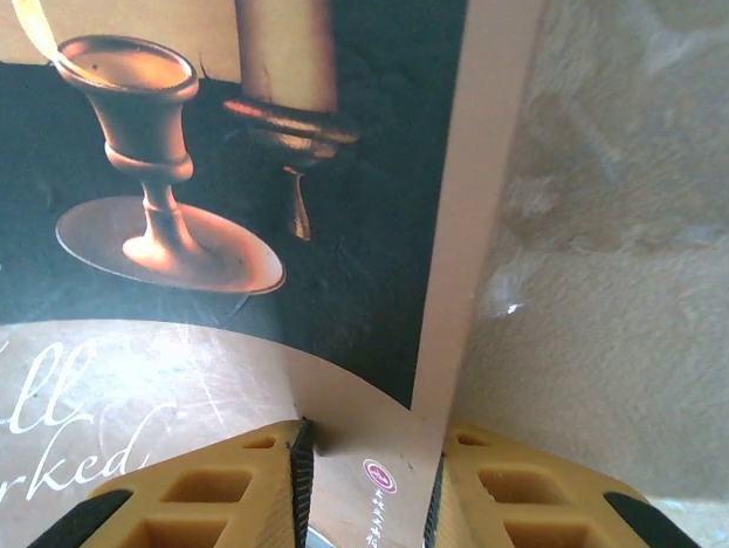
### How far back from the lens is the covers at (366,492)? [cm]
The depth is 10.0 cm.

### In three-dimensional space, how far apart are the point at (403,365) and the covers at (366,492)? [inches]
Estimated: 1.7 in.

